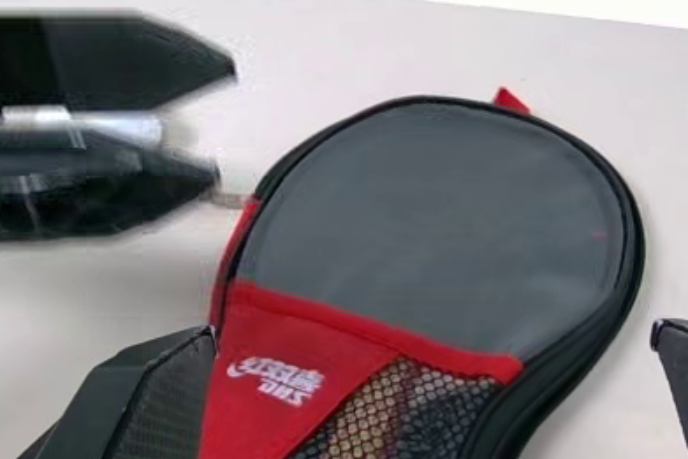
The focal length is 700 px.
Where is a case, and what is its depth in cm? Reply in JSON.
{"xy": [431, 266], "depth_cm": 29.9}
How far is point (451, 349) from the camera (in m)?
0.27
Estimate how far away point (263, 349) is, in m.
0.27
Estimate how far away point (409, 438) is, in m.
0.24
